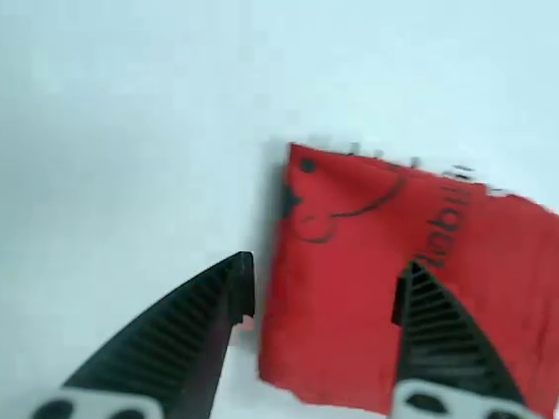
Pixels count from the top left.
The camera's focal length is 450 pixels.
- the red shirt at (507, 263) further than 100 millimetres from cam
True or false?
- True.
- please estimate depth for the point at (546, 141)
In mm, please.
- 297 millimetres.
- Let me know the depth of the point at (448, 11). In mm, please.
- 294 millimetres.
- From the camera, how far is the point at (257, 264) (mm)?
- 279 millimetres.
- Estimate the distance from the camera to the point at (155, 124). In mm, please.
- 276 millimetres.
